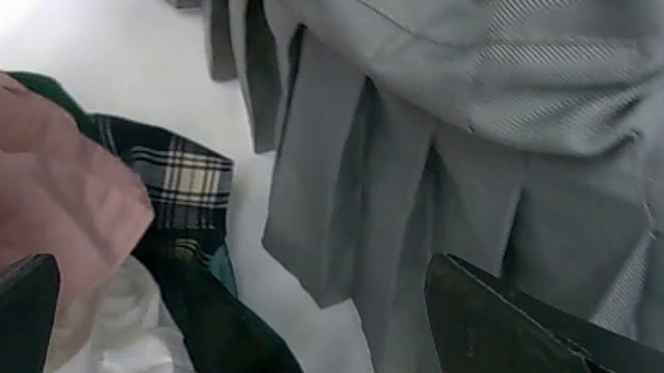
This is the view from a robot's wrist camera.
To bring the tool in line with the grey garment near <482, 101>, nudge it right.
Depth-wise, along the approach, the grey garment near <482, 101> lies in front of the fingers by 5.1 cm.
